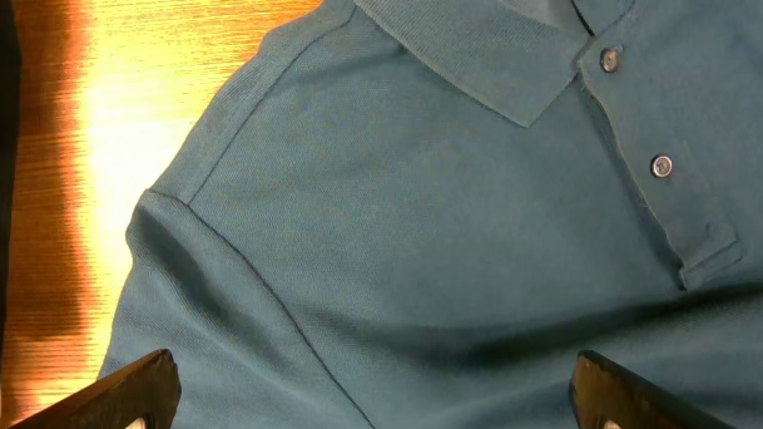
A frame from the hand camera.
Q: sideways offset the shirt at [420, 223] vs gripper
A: From here, 2 cm to the right.
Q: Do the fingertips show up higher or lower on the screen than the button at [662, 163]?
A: The fingertips are lower in the photo.
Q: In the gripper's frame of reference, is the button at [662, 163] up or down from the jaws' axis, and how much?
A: 2 cm up relative to the gripper axis.
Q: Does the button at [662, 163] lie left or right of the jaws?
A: Right, that's it.
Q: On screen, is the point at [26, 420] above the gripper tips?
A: No.
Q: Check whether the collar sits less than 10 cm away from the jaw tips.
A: no
